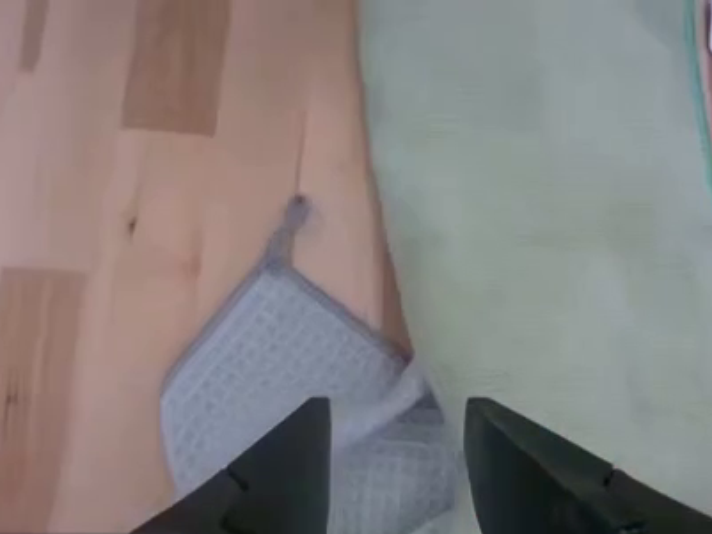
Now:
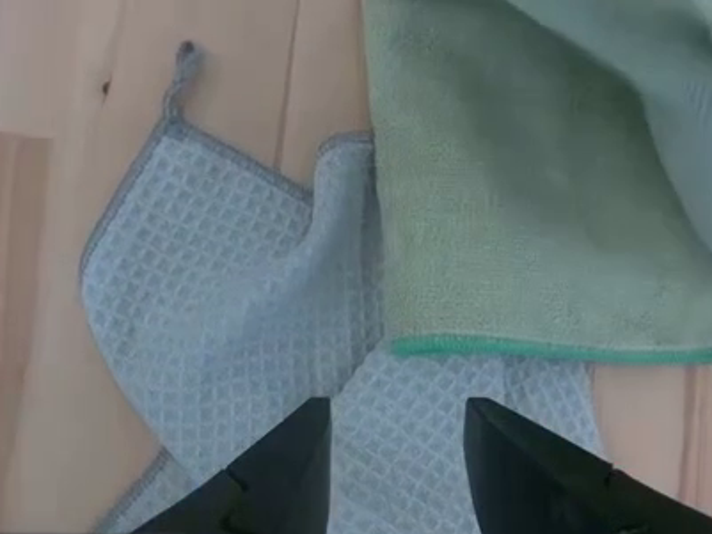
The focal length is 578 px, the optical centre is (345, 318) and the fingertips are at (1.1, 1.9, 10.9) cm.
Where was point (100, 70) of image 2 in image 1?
[127, 207]
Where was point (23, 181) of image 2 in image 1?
[59, 313]
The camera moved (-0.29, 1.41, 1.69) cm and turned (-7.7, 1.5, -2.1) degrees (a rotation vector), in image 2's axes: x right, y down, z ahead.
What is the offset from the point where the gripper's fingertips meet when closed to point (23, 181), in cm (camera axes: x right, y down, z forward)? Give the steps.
Match in image 1: (59, 313)
Lens distortion: small
With the camera's turn undone = (59, 313) rotated by (7.7, -1.5, 2.1) degrees = (38, 223)
Shift in y = 223 - 181 = 42 px
Pixels from centre = 223 - 318 = -95 px
Depth = (focal length * move down - pixels from centre * move ahead) / shift = (578 * 1.41 - (-95) * 1.69) / 42 = (814.98 - (-160.55)) / 42 = 975.53 / 42 = 23.2 cm
Right of the camera = (x - centre x) * depth / focal length = (23 - 345) * 23.2 / 578 = -12.9 cm
Down from the camera = (y - centre y) * depth / focal length = (181 - 318) * 23.2 / 578 = -5.5 cm
From the fingertips = (right, down, depth) - fingertips = (-12.9, -5.5, 23.2) - (1.1, 1.9, 10.9) = (-14.0, -7.4, 12.3) cm
Between the fingers? no
